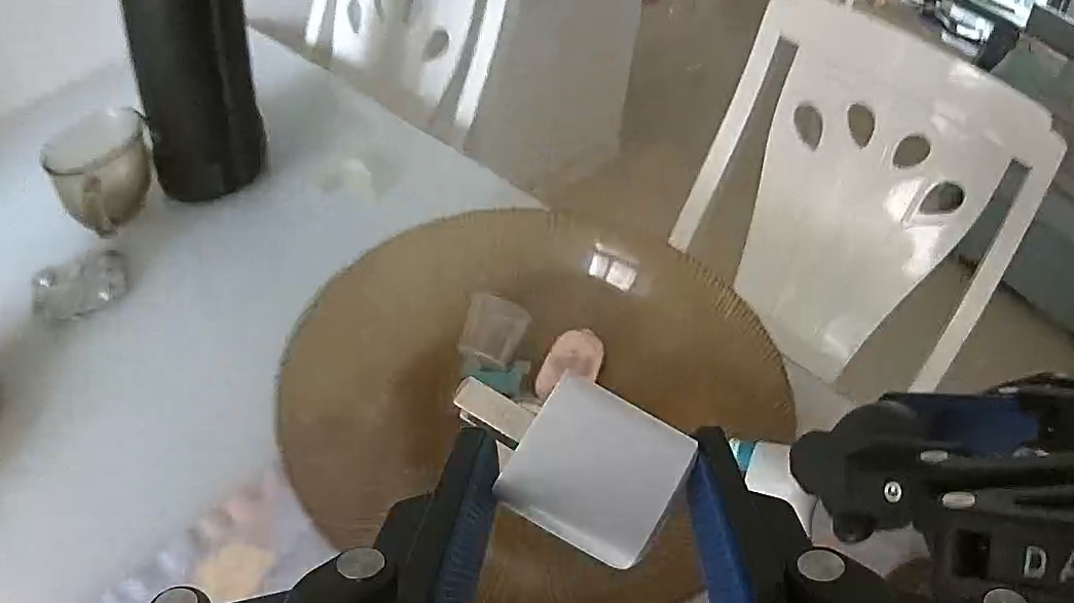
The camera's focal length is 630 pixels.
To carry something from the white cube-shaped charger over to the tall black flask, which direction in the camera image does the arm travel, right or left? left
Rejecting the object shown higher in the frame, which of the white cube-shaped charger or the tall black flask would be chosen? the white cube-shaped charger
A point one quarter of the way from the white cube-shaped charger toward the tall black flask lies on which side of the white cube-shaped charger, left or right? left
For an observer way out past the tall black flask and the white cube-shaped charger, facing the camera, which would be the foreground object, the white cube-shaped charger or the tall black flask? the tall black flask
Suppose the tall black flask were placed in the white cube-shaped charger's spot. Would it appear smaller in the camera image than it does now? no
